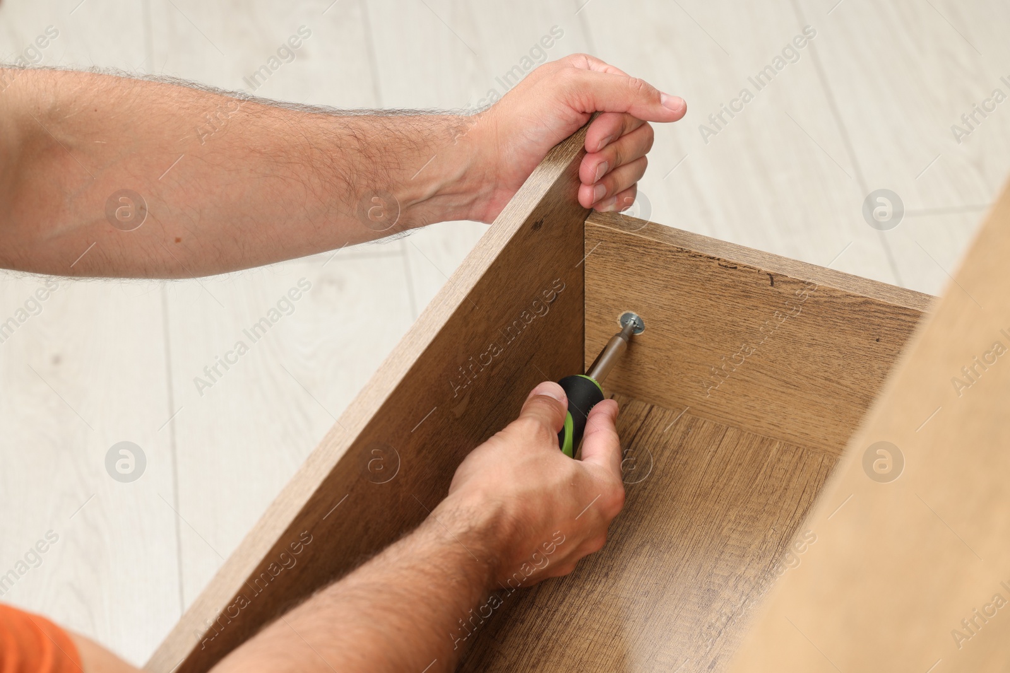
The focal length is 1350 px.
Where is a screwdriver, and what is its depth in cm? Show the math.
Location: (592, 383)
Endpoints: (558, 445), (632, 313)
Apparent span = √((632 - 558)² + (445 - 313)²) = 151 px
Physical span ≈ 10.5 cm
Depth = focal length × physical span / apparent span = 1350 × 10.5 / 151 = 93.9 cm
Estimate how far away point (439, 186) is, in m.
1.09
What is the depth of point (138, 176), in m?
1.03
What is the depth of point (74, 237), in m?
1.02
